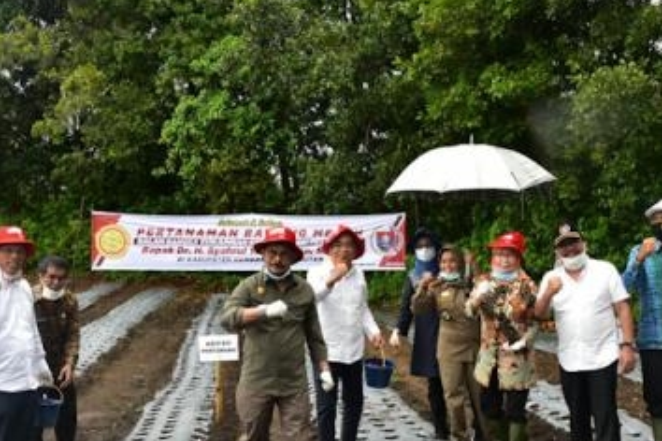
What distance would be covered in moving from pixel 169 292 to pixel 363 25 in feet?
24.1

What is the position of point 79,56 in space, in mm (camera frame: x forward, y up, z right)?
(22143, 4133, -6377)

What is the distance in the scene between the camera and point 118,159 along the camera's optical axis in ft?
70.2

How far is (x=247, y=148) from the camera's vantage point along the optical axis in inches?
752

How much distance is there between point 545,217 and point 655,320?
879 cm

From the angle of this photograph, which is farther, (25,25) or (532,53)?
(25,25)

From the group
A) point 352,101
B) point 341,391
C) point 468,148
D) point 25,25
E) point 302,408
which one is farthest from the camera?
point 25,25

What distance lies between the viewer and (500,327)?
5196 millimetres

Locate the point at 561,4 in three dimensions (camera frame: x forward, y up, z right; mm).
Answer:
(12190, 2964, 3180)

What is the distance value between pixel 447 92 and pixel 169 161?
26.3ft

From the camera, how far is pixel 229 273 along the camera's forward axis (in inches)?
788

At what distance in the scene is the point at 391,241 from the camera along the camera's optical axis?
1410 cm

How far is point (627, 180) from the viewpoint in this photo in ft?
38.9

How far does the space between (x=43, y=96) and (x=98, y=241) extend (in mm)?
14515

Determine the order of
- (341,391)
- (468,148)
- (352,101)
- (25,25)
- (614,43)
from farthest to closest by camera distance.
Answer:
(25,25) → (352,101) → (614,43) → (468,148) → (341,391)

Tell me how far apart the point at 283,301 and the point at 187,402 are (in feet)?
12.7

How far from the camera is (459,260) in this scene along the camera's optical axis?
5782 mm

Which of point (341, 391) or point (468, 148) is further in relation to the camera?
point (468, 148)

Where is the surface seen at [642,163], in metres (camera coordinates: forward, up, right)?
(11.79, 0.76, 4.19)

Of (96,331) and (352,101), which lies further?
(352,101)

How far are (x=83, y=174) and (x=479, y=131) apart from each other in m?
13.0

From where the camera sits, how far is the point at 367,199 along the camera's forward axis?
17327mm

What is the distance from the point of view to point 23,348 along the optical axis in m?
4.49
